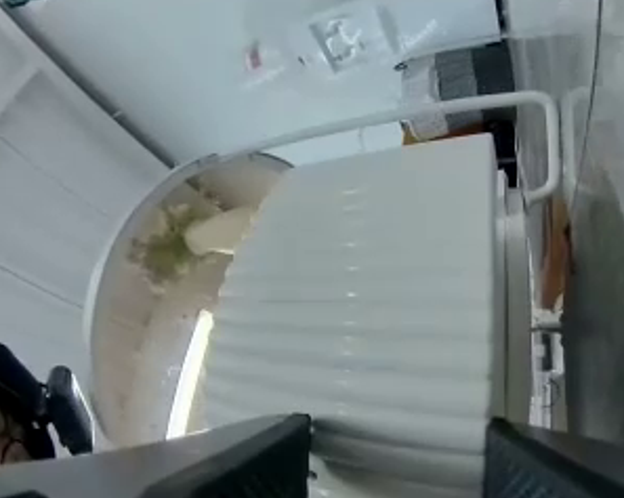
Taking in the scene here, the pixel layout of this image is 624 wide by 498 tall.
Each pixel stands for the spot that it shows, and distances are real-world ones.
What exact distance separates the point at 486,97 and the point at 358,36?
1187 mm

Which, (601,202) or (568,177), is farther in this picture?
(568,177)

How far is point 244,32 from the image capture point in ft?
5.381

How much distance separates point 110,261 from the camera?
0.350m

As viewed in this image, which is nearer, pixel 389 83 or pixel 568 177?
pixel 568 177

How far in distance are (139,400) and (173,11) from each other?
2043mm

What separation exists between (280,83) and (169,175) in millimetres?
1396

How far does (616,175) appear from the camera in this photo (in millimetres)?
113

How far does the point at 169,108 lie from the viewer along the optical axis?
232.5 cm

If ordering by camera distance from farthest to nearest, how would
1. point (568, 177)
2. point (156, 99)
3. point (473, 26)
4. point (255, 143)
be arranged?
1. point (156, 99)
2. point (473, 26)
3. point (255, 143)
4. point (568, 177)

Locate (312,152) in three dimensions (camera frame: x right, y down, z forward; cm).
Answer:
(-1.6, -70.8, 233.9)

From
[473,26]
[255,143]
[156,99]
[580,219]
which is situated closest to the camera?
[580,219]

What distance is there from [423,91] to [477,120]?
261mm

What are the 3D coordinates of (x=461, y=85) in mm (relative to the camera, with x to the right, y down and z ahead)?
(520, -625, 1026)

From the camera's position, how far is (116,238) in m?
0.357

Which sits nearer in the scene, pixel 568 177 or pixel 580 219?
pixel 580 219

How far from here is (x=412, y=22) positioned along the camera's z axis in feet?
3.457

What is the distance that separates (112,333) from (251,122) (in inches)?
84.24

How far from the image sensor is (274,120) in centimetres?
216.7

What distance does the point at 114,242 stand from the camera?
354 mm

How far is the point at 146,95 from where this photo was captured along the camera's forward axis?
2.262 m

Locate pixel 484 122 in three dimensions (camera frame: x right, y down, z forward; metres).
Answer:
(0.692, -0.547, 1.155)

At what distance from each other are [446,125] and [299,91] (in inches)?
42.00
